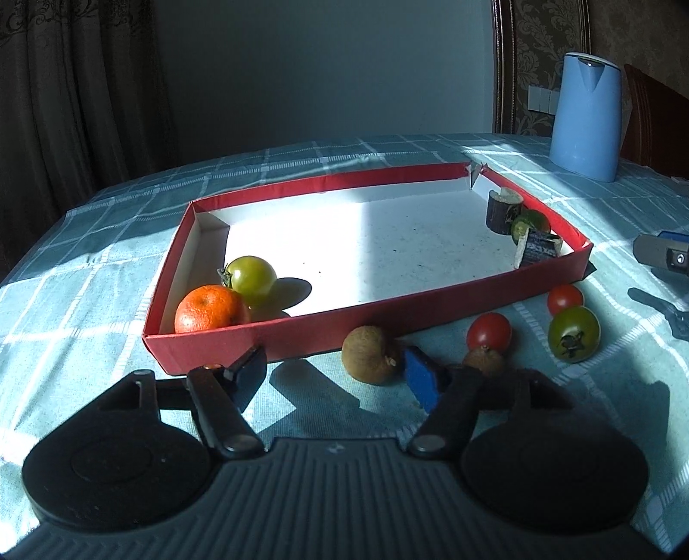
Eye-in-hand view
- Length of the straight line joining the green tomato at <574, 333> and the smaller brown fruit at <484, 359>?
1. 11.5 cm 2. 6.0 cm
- 2. 6.0 cm
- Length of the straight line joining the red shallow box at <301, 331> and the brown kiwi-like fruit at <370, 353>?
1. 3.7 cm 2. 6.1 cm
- 1. 3.7 cm
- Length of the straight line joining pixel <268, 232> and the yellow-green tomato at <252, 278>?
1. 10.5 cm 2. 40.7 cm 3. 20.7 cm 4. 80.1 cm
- 1. 10.5 cm
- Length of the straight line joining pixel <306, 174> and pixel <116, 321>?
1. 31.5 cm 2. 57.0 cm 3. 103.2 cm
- 1. 31.5 cm
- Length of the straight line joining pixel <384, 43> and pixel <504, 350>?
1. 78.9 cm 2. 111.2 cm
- 2. 111.2 cm
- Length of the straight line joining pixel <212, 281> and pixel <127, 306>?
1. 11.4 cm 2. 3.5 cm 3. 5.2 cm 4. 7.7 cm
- 4. 7.7 cm
